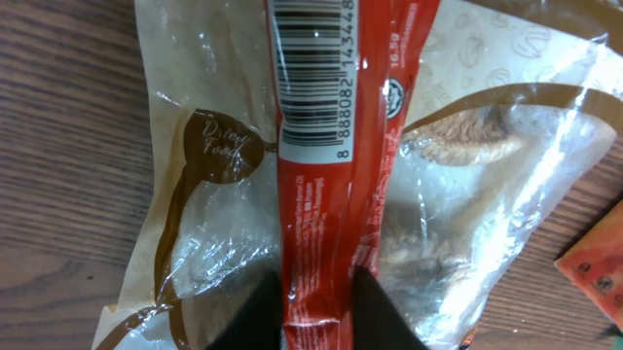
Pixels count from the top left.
side shift to align with the tan PanTree snack pouch at column 513, row 124 = Right by 6.3 cm.
remaining stroke from the jaw tips to the tan PanTree snack pouch at column 513, row 124 = 2.4 cm.
gripper-frame vertical shift to the tan PanTree snack pouch at column 513, row 124 = Up by 4.4 cm.
